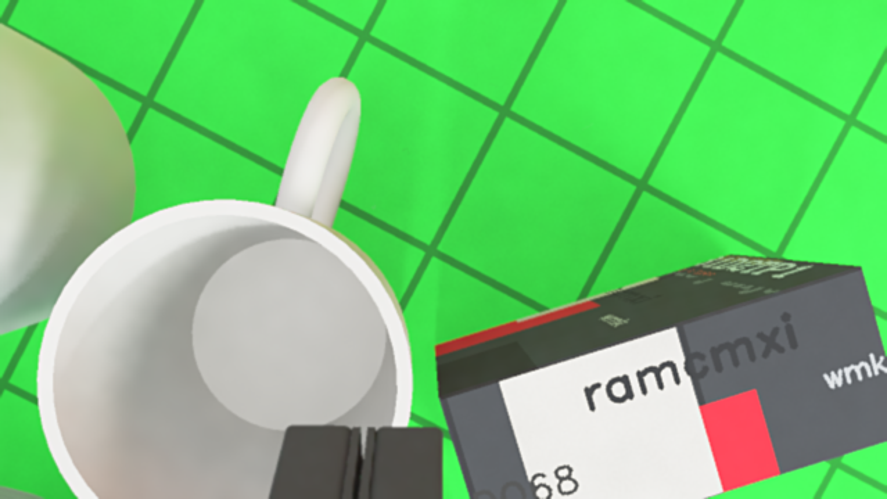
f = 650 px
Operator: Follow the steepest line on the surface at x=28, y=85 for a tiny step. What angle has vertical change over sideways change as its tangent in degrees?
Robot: 88°
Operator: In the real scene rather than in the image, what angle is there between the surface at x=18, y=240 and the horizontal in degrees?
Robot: 89°
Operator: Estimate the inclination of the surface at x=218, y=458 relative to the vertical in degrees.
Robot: 7°
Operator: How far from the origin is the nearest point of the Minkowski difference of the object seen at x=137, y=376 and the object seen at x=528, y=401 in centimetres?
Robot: 0.7 centimeters
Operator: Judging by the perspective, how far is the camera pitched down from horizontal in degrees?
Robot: 87°
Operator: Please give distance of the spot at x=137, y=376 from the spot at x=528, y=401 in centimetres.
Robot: 11.8 centimeters
